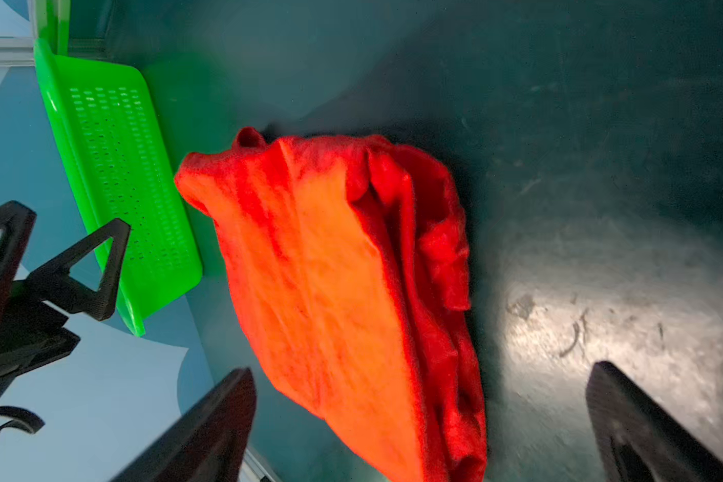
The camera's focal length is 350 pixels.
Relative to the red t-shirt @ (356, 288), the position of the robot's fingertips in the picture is lower.
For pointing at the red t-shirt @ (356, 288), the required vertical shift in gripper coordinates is down.
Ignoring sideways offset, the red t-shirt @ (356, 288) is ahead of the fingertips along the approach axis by 68 millimeters.
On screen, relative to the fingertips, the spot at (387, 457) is lower.
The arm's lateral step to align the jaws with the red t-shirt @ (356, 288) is 22 millimeters to the left.
